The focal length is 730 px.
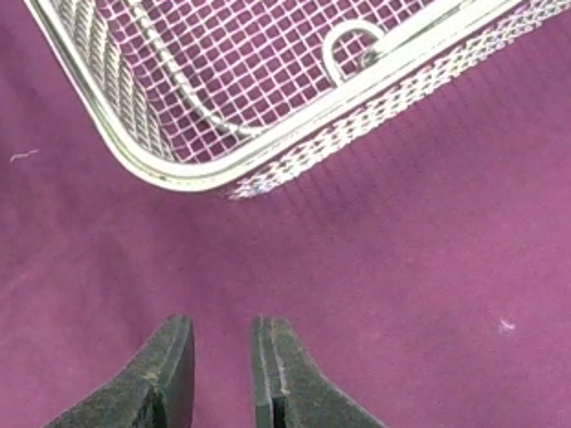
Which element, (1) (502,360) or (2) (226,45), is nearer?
(1) (502,360)

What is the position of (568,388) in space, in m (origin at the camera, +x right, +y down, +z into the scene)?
(0.087, 0.054, 0.224)

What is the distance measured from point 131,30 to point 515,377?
175 millimetres

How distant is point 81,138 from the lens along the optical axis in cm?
25.5

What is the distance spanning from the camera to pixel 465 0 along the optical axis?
0.177 meters

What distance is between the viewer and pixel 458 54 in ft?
0.647

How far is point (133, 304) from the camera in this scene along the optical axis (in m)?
0.245

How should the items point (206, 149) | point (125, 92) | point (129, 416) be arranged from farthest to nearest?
point (206, 149) > point (125, 92) > point (129, 416)

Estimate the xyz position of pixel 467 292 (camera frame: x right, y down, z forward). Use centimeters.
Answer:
(5.8, 2.5, 23.2)

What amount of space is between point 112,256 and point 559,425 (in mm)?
155

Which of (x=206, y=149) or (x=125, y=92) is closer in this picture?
(x=125, y=92)

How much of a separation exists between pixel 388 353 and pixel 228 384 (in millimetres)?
53

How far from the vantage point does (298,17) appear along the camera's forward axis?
25.1 centimetres

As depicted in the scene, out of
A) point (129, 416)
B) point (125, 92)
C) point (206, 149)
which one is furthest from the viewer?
point (206, 149)

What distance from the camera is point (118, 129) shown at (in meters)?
0.183

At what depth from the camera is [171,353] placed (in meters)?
0.118

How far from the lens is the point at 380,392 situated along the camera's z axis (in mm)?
231

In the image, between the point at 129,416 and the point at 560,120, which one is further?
the point at 560,120

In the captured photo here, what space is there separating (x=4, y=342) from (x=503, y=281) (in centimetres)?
17.2

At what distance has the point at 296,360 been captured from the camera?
0.114 metres

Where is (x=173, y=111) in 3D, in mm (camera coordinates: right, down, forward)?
(-39, -36, 252)

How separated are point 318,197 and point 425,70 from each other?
0.208ft

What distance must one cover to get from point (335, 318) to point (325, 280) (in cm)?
1.3
